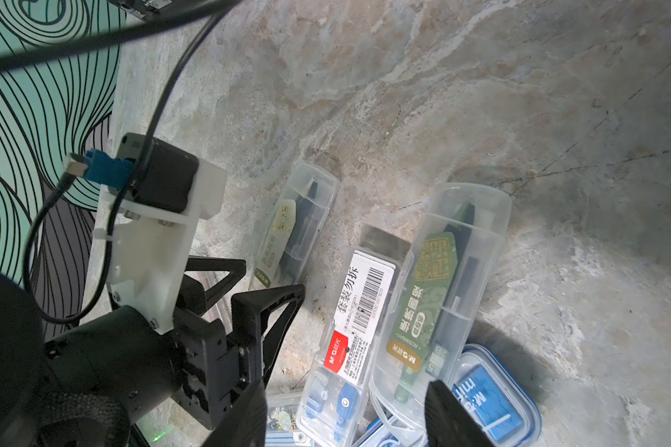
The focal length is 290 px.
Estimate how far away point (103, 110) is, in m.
0.482
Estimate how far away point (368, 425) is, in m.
0.211
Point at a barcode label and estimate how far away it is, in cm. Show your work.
Pixel: (369, 276)
Opposite edges: (338, 374), (375, 257)
Apparent size = √((375 − 338)² + (374 − 257)²) = 123 px
Actual size ≈ 7.7 cm
Distance from the camera = focal length × actual size ÷ apparent size = 290 × 7.7 ÷ 123 = 18.2 cm
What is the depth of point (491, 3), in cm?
17.2
